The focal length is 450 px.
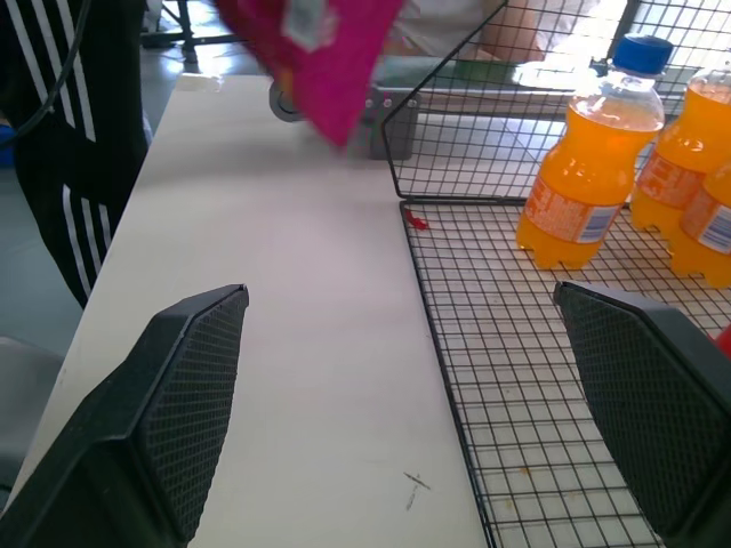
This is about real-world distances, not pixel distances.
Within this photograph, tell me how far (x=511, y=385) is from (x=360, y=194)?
21.4cm

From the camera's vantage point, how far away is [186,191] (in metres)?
0.392

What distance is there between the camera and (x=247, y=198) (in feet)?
1.272

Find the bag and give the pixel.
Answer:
(314, 51)

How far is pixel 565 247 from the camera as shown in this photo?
330 mm

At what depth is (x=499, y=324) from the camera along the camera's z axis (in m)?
0.300

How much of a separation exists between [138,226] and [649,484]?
363 mm

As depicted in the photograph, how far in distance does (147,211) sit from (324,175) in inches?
6.19

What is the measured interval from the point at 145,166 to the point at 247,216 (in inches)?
5.12

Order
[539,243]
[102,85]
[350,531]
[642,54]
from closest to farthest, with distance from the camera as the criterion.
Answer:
[350,531]
[642,54]
[539,243]
[102,85]

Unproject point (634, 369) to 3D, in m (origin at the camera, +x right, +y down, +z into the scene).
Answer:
(0.045, 0.016, 0.073)

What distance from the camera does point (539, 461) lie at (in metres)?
0.230

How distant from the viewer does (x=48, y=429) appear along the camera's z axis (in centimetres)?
22.3

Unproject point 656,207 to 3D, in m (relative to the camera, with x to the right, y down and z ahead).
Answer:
(0.248, -0.054, 0.375)

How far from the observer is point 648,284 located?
0.342 m

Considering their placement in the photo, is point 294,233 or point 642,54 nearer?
point 642,54

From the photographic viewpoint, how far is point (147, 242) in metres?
0.337

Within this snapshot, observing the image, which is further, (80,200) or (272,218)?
(80,200)
